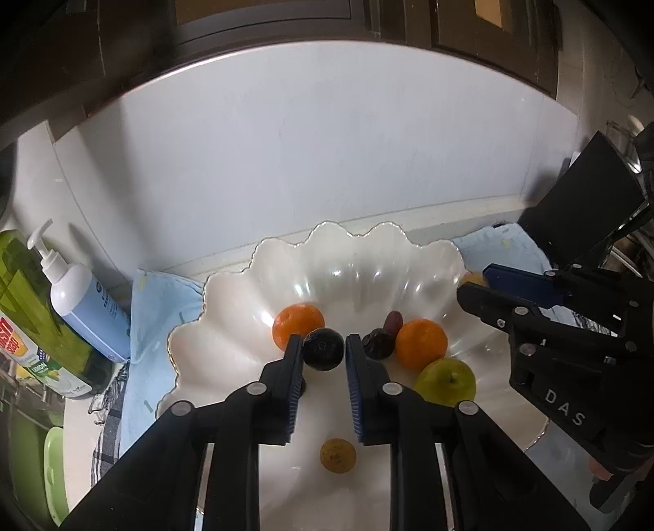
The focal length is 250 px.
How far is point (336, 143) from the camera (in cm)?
19.9
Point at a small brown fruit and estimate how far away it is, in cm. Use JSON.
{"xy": [337, 455], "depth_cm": 13.9}
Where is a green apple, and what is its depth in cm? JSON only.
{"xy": [445, 382], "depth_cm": 14.5}
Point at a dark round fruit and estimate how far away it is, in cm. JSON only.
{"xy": [322, 349], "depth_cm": 11.7}
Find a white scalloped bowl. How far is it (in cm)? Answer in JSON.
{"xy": [229, 310], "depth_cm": 21.0}
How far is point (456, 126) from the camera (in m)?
0.208
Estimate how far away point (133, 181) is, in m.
0.161
